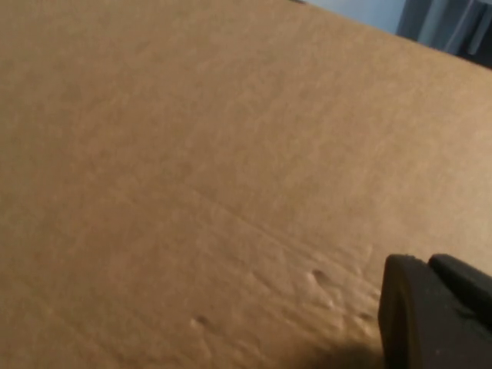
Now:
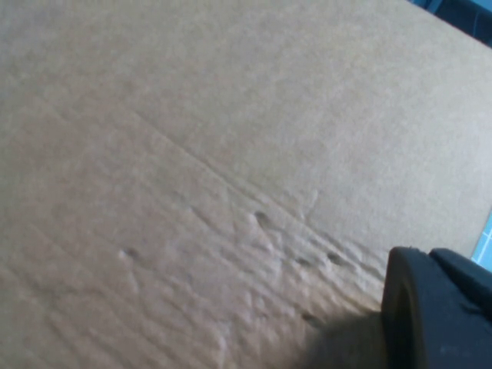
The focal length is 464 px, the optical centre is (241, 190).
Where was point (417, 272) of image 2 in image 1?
on the gripper
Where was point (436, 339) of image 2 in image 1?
on the gripper
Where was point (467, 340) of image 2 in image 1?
on the gripper
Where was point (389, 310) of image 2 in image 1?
on the gripper
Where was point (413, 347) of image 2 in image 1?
on the gripper
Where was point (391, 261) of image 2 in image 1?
on the gripper
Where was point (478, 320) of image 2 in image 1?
on the gripper
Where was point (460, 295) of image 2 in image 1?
on the gripper
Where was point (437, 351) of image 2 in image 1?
on the gripper
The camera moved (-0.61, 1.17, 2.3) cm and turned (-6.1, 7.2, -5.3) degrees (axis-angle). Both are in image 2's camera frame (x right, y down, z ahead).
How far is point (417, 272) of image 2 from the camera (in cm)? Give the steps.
Same point in image 1: it moves with the camera, so can't triangulate
Estimated depth: about 10.2 cm
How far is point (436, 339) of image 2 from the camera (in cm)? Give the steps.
Same point in image 1: it moves with the camera, so can't triangulate
Estimated depth: about 7.7 cm
